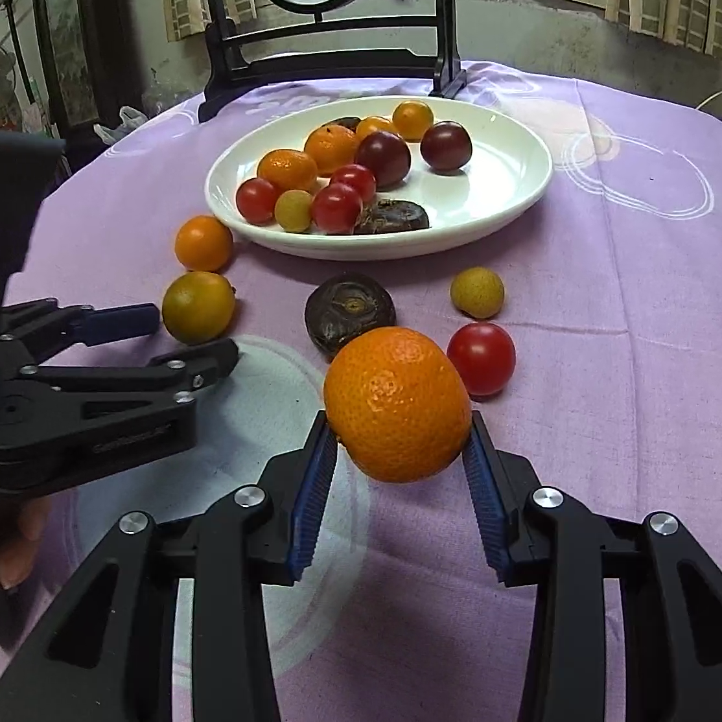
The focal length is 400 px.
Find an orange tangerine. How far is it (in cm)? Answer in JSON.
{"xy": [398, 403], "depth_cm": 9.5}
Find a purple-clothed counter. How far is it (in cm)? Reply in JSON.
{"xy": [690, 334], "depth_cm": 18.0}
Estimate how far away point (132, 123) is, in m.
0.918
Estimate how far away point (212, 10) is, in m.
0.403
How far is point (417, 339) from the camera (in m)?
0.109
